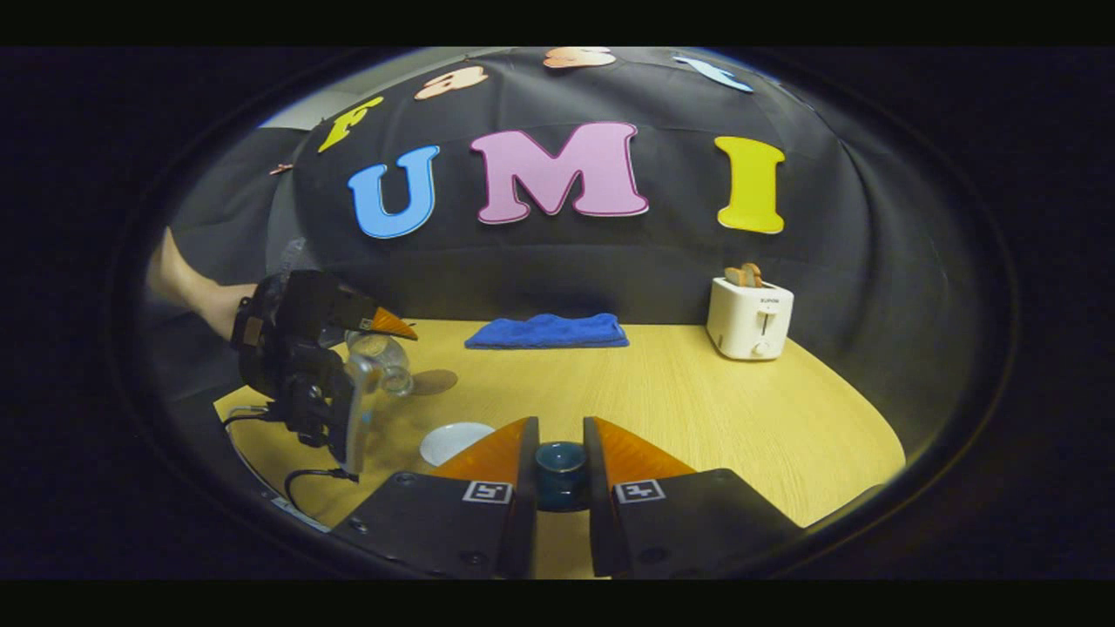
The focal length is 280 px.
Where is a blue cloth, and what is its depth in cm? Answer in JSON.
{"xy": [547, 332], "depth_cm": 64.4}
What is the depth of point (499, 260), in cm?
66.1
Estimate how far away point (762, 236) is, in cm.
49.3
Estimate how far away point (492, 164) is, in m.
0.554
